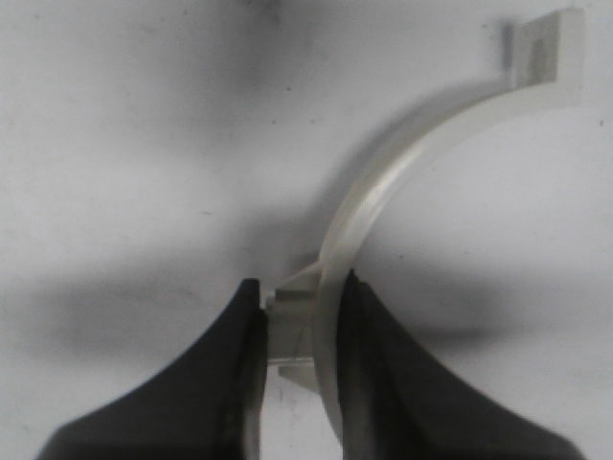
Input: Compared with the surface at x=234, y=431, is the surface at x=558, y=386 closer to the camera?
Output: no
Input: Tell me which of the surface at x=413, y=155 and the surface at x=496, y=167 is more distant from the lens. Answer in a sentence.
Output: Of the two, the surface at x=413, y=155 and the surface at x=496, y=167, the farther is the surface at x=496, y=167.
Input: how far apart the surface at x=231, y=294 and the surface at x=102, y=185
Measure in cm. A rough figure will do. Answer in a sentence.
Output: The surface at x=102, y=185 lies at a distance from the surface at x=231, y=294 of about 5 cm.
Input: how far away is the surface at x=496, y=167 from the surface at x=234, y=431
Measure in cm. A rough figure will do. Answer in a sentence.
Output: From the surface at x=234, y=431 to the surface at x=496, y=167 it is 11 cm.
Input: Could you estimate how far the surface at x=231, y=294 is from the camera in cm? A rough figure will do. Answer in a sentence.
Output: The estimated depth of the surface at x=231, y=294 from the camera is 14 cm.
